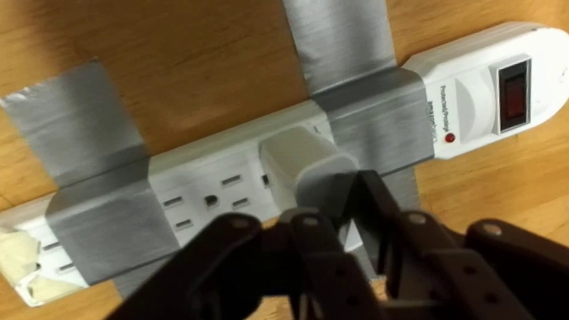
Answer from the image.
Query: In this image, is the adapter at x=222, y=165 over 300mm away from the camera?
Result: No
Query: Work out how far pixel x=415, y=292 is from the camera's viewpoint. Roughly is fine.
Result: That's 116mm.
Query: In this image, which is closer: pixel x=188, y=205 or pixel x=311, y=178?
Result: Should be pixel x=311, y=178.
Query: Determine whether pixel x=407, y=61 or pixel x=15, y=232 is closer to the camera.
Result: Pixel x=15, y=232 is the nearer one.
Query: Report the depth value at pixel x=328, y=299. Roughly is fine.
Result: Somewhere near 86mm.
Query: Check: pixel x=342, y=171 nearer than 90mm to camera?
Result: No
